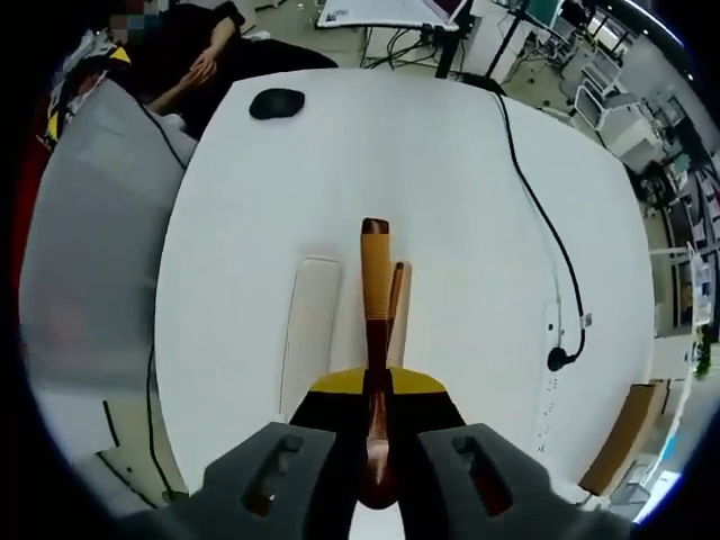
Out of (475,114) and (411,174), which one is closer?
(411,174)

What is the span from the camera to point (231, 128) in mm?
312

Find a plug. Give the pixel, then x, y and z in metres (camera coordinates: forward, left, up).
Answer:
(557, 358), at (0.249, -0.271, -0.140)

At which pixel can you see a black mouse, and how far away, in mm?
[277,102], 301 mm

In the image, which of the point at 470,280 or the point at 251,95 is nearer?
the point at 470,280

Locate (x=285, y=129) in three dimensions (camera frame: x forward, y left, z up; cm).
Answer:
(31.3, 13.6, 20.8)

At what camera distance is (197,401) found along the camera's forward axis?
21.4cm

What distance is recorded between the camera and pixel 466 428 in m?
0.06

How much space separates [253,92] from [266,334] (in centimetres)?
44.0

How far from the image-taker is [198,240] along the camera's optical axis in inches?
10.45

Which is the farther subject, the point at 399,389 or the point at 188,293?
the point at 188,293

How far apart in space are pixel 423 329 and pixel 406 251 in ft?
0.30

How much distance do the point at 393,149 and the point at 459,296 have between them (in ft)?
0.72

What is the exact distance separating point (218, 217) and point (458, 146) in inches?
14.56

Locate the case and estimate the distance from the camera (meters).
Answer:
(311, 326), 0.253 meters

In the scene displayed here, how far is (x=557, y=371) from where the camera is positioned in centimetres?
25.7

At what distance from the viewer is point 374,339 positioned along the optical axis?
11.8 centimetres

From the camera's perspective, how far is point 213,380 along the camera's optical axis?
22.5cm

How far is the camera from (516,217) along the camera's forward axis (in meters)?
0.30

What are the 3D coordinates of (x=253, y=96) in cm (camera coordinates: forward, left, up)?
(33.4, 22.8, 32.1)
